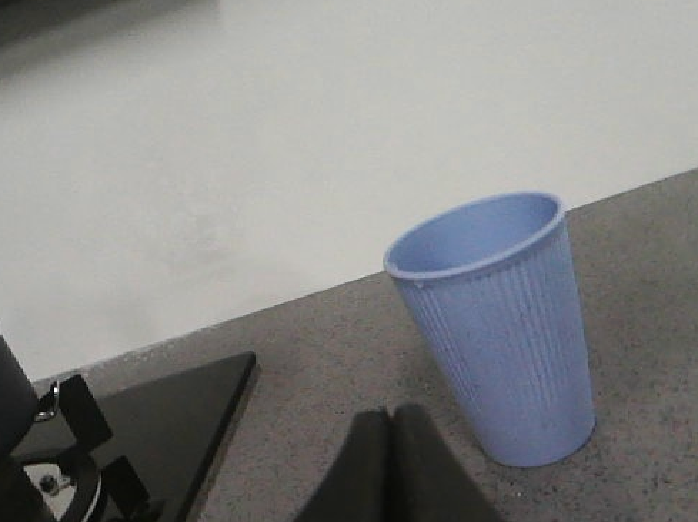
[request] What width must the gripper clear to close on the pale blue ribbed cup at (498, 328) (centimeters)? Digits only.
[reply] 6.7
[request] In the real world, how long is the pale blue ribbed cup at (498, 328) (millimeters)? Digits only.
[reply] 124
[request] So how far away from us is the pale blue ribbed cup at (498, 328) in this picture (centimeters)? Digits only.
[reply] 28.1
